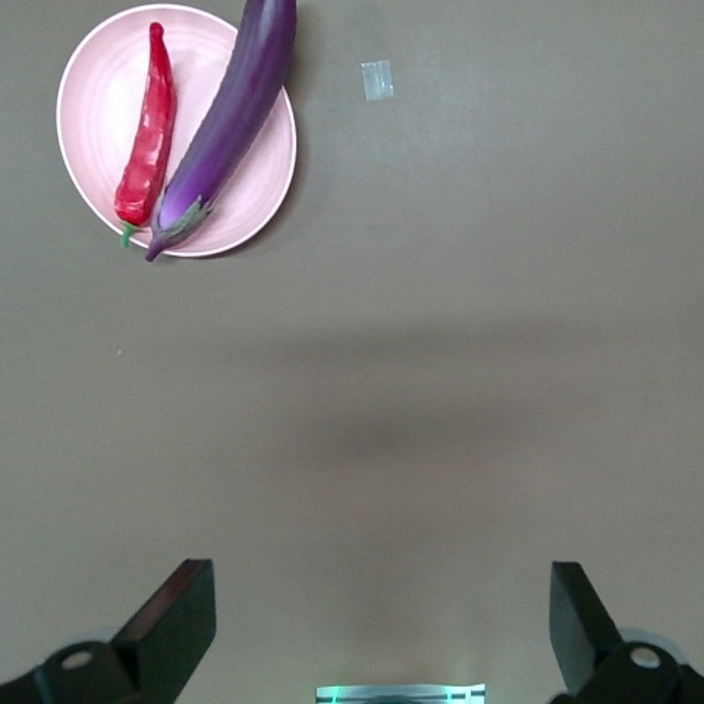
The gap from the gripper tips to the purple eggplant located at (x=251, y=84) is around 40.2 centimetres.
From the fingertips, the distance to the red chili comes to 44.0 centimetres.
